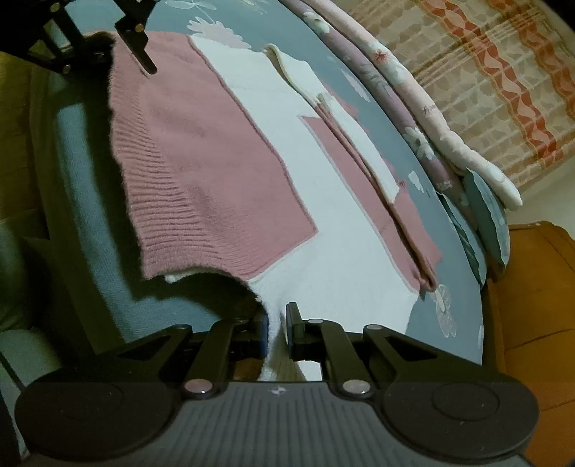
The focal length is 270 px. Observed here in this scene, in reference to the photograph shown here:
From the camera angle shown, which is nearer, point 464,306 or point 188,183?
point 188,183

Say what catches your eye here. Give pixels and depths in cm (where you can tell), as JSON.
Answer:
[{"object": "patterned orange-and-beige curtain", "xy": [478, 61]}, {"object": "pink-and-white colour-block knitted sweater", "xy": [223, 151], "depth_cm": 20.4}, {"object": "rolled pink-and-lilac flowered quilt", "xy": [428, 104], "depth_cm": 86.5}]

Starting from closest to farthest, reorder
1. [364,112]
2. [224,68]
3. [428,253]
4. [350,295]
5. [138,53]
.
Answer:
[138,53] < [350,295] < [224,68] < [428,253] < [364,112]

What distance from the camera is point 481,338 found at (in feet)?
1.95

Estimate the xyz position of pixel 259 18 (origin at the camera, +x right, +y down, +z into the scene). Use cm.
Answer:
(-5.2, -61.4, 52.0)

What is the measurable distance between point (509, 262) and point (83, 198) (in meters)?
1.36

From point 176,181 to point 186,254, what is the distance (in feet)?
0.15

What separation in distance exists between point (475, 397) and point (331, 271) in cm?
18.9

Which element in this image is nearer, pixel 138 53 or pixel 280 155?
pixel 138 53

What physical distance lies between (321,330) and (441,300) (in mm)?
446

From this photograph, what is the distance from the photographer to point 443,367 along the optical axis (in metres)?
0.06

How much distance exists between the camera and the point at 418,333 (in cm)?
31.1

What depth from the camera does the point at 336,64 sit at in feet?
2.48

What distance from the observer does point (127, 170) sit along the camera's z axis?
0.12 meters

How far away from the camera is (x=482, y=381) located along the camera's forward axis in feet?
0.16

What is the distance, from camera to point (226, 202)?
0.18m

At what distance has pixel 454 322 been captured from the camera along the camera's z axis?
17.73 inches

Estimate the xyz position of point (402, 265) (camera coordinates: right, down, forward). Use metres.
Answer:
(0.166, 0.023, 0.334)
